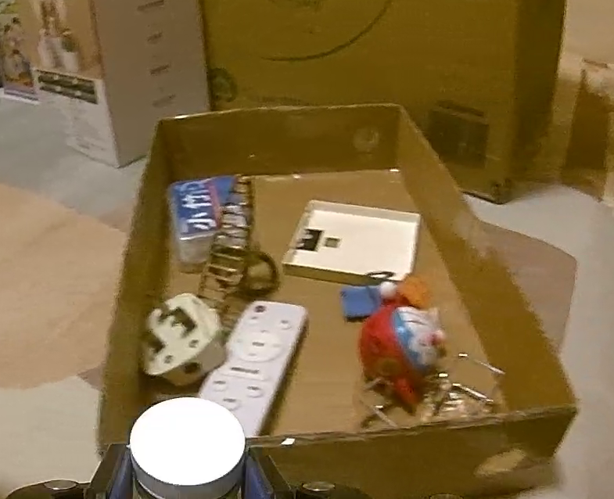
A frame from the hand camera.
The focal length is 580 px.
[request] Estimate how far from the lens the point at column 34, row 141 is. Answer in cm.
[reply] 60.2cm
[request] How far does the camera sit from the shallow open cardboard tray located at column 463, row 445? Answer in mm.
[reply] 237mm
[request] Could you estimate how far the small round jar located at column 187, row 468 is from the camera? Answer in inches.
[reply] 4.7in
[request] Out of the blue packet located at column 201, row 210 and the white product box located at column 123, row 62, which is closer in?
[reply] the blue packet
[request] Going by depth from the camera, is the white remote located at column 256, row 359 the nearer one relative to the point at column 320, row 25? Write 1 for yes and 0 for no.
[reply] 1
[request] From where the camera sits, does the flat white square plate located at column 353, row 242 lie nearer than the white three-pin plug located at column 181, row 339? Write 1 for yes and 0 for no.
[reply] 0
